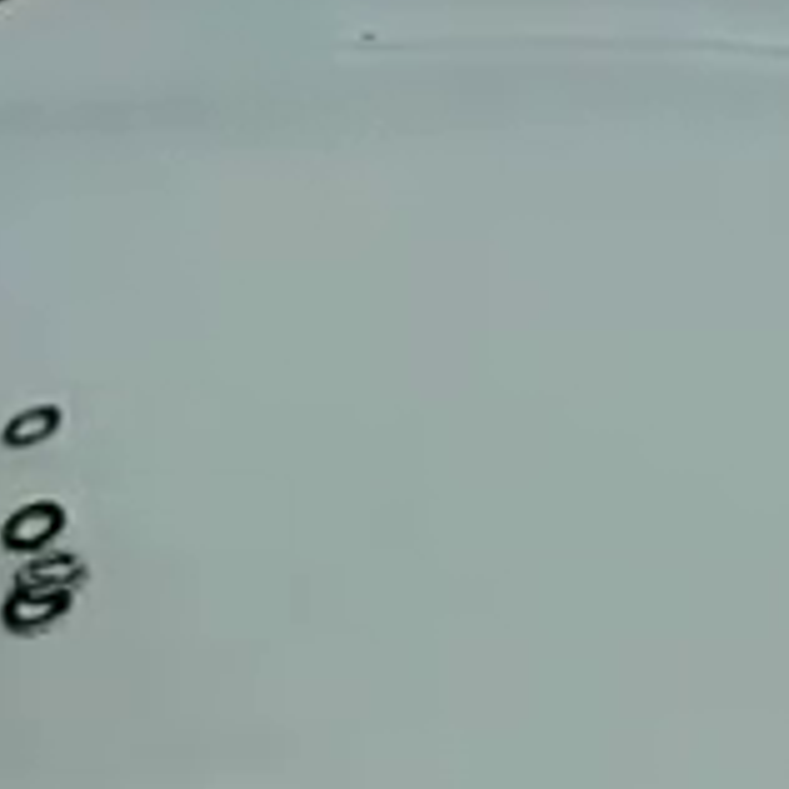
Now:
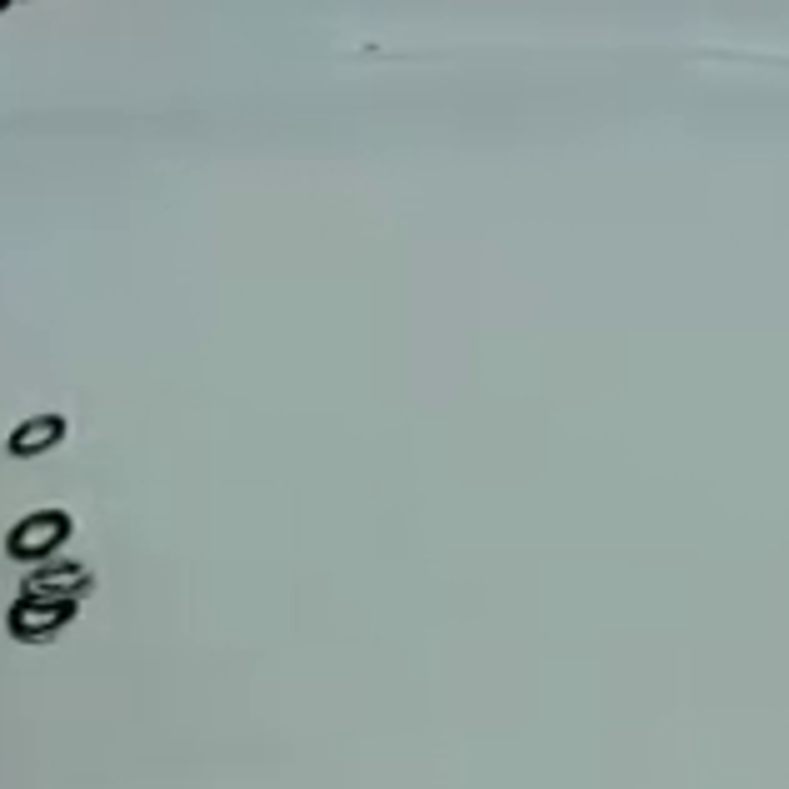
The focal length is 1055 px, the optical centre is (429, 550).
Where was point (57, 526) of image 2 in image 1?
[51, 518]
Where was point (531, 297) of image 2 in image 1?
[528, 289]
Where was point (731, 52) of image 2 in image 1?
[728, 45]
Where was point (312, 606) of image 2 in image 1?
[308, 599]
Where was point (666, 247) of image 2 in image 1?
[664, 239]
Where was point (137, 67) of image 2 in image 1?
[132, 58]
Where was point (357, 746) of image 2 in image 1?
[353, 740]
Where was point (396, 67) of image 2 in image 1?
[393, 58]
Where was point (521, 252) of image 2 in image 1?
[518, 244]
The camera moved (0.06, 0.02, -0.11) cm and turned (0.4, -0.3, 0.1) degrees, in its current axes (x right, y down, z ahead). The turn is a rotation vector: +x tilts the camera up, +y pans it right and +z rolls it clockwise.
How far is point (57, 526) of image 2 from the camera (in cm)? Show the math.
In image 1: (51, 518)
Lens distortion: too large to triangulate
Depth by eye ≈ 27.6 cm
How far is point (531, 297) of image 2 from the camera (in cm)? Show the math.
In image 1: (528, 289)
Lens distortion: small
Without the rotation = (528, 289) rotated by (-0.4, 0.3, -0.1) degrees = (533, 296)
Shift in x = 533 − 531 = 2 px, too small to triangulate
Depth by eye ≈ 33.4 cm
